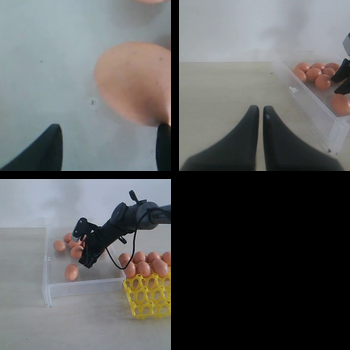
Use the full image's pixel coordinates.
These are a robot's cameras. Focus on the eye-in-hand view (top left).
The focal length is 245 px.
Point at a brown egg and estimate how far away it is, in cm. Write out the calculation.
Location: (146, 83)
Edges: (130, 120), (166, 49)
Span in pixels = √((166 - 130)² + (120 - 49)²) = 80 px
Physical span ≈ 4.1 cm
Distance = focal length · physical span / span in pixels = 245 · 4.1 / 80 = 12.6 cm
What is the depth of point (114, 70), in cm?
12.1
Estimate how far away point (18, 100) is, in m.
0.14
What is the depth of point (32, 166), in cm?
8.0
